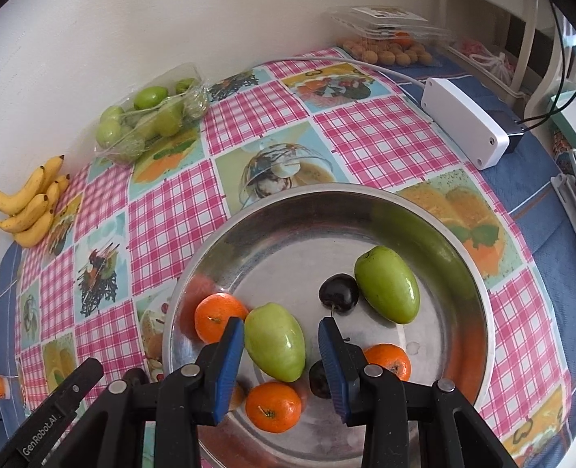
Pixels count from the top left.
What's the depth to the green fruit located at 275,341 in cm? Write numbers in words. Fourteen centimetres.
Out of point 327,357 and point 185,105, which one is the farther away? Point 185,105.
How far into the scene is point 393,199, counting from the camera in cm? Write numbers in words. Seventeen centimetres.
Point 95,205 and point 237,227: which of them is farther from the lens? Point 95,205.
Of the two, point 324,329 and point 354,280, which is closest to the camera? Point 324,329.
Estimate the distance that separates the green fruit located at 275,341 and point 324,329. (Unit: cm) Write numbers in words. Five centimetres.
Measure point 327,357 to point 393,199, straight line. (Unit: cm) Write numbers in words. Twelve centimetres.
